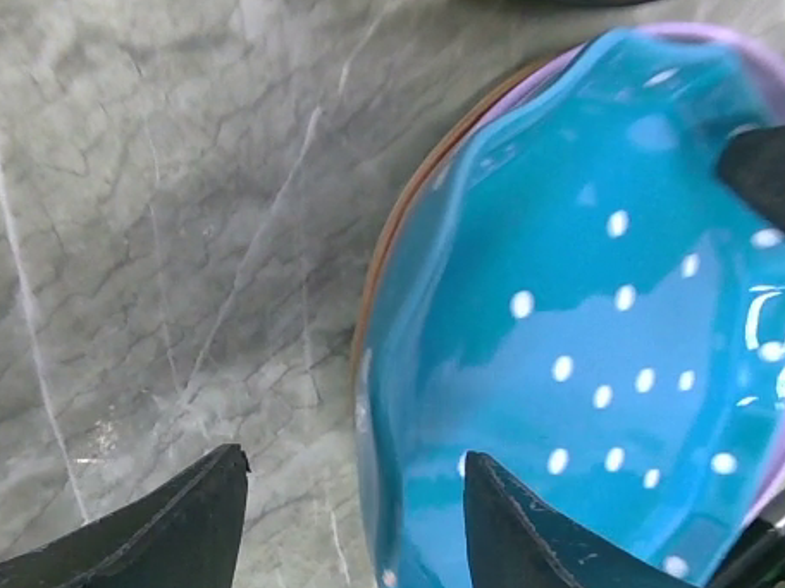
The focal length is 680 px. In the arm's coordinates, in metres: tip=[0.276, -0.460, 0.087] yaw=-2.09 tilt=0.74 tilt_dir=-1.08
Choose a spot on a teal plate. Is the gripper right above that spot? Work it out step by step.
Teal plate: pixel (584, 318)
Where the gripper would land: (266, 386)
Offset right in the image ≈ 0.101 m
Offset up in the image ≈ 0.019 m
Image right, in the arm's axes = (cos(yaw), sin(yaw)) = (cos(-2.09), sin(-2.09)) = (-0.496, -0.868)
Image up, in the arm's axes = (-sin(yaw), cos(yaw)) = (0.868, -0.496)
Move = offset right · image right + offset up · image up = 0.101 · (-0.496, -0.868) + 0.019 · (0.868, -0.496) = (-0.034, -0.097) m
Target = tip + move = (0.276, -0.460) + (-0.034, -0.097) = (0.242, -0.557) m
Length of the move = √((-0.034)² + (-0.097)²) = 0.103 m
Lined up (within 0.02 m)? 0.103 ≥ 0.02, so no
